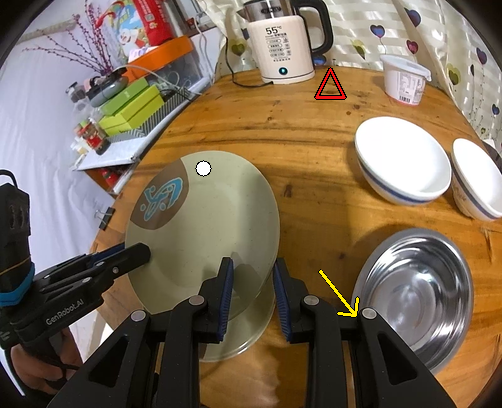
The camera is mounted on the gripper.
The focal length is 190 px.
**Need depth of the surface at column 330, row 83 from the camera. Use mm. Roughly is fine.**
Roughly 346 mm

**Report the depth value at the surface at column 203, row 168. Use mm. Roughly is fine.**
Roughly 165 mm

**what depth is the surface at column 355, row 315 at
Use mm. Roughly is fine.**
Roughly 67 mm

